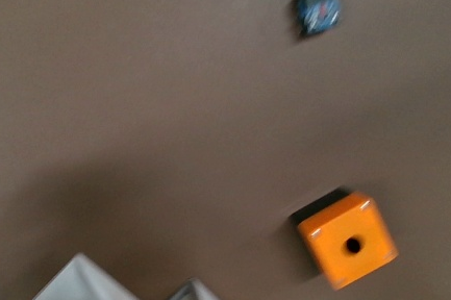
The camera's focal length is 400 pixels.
1. Is the breadth of the orange box near (342, 227) smaller than 10 cm?
yes
2. Tell me the distance from the viewpoint to the orange box near (342, 227). Report lengths in centimeters.
The camera is 42.4 cm from the orange box near (342, 227).
